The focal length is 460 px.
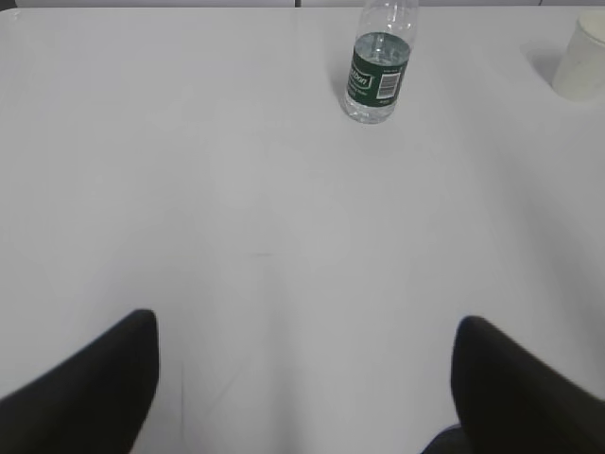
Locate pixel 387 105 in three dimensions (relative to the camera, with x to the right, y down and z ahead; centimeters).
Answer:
(9.0, -11.3, 49.6)

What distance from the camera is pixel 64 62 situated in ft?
1.804

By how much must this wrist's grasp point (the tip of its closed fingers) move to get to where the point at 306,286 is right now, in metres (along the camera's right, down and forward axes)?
(0.001, 0.029, 0.260)

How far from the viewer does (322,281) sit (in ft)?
1.262

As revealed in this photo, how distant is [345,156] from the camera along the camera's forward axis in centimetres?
48.1

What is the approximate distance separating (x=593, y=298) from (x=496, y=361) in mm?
358

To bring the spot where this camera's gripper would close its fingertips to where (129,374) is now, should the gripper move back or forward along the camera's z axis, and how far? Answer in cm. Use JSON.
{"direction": "back", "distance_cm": 2.0}

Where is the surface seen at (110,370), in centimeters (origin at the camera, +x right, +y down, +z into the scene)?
(-3.7, 3.1, 9.1)

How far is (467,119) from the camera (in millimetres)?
530

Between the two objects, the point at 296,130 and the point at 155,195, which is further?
the point at 296,130

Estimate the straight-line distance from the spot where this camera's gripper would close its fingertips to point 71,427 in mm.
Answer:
59

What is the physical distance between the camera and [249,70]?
56.5 cm

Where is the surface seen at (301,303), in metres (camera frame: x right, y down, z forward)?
(-0.001, 0.073, 0.371)

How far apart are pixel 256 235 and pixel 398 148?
0.616ft

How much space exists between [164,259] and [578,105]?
50.4 centimetres

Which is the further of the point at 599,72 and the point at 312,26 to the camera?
the point at 312,26

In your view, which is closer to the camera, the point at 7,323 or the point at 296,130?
the point at 7,323

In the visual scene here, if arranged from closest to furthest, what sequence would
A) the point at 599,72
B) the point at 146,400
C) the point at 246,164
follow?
the point at 146,400, the point at 246,164, the point at 599,72

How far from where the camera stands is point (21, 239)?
0.392m

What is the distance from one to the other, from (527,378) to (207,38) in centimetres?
59.7

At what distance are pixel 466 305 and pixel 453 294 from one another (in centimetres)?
1.3

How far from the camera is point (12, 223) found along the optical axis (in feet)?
1.316

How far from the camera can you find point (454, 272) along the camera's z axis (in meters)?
0.397

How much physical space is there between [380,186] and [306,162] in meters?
0.078

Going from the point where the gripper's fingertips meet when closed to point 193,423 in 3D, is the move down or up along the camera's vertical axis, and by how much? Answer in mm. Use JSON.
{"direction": "down", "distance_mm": 108}

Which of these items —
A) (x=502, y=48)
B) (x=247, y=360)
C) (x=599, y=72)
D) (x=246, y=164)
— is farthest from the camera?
(x=502, y=48)

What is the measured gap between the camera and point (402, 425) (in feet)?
1.041
